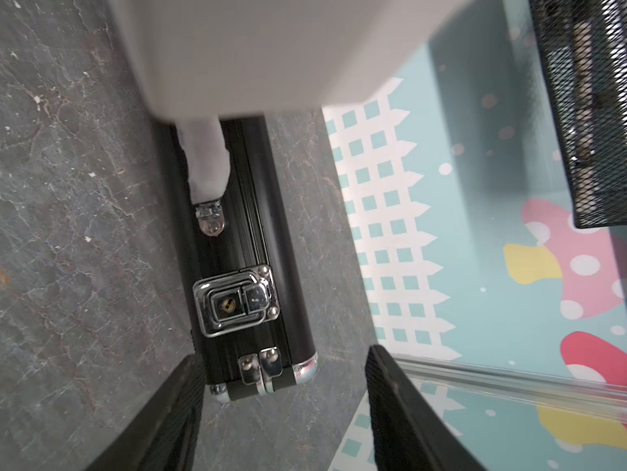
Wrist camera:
Input: how much to nudge the hand left or right for the chrome latch near (235, 299)
[millimeters] Answer in a sentence.
Output: The left-right offset of the chrome latch near (235, 299) with respect to the end effector is 24 mm to the left.
Input: Moving forward 24 mm along where it's aimed, does the hand stay short of the chrome latch near (235, 299)?
Output: Yep
Input: The black case near (252, 243) left of the gripper?
Output: Yep
Input: Give me the depth of the black case near (252, 243). [millimeters] Answer in a sentence.
Output: The estimated depth of the black case near (252, 243) from the camera is 147 mm.
Input: In the end effector frame, what up/down move lines me up with the black case near (252, 243) (millimeters)? Answer in a sentence.
Output: Measured in the wrist cam image, the black case near (252, 243)'s vertical distance from the end effector's aim line is 12 mm up.
